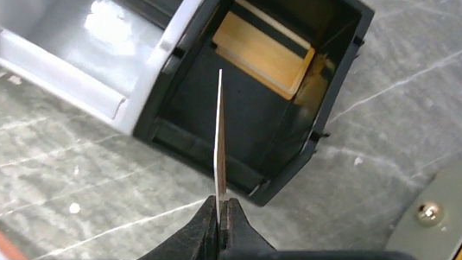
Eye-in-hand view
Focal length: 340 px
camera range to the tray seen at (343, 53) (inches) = 10.5
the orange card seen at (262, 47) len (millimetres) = 93
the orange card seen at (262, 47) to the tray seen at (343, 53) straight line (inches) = 3.4
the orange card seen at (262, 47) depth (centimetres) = 32.3
